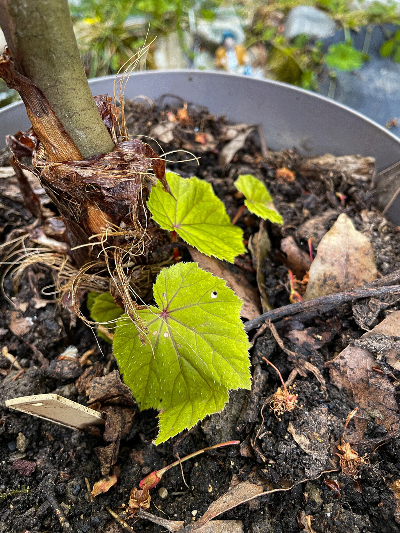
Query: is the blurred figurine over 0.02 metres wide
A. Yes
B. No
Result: A
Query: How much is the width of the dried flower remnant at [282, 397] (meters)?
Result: 0.013 metres
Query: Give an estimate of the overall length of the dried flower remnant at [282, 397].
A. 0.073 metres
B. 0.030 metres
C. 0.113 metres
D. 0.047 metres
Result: B
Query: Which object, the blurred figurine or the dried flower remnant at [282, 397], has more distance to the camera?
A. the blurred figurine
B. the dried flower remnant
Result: A
